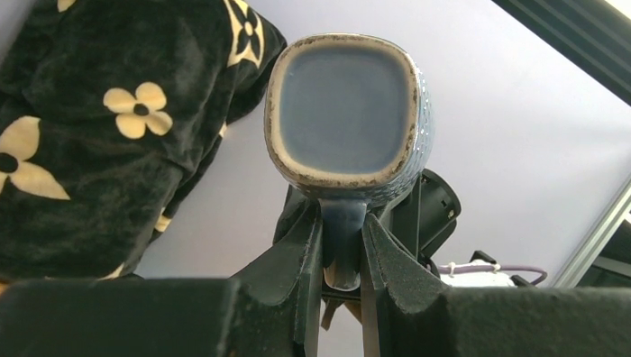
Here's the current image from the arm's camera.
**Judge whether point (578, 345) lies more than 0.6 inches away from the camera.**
yes

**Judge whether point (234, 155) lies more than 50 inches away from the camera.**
no

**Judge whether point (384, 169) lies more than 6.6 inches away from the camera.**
no

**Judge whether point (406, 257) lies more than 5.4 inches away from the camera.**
no

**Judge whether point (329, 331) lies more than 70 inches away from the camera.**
no

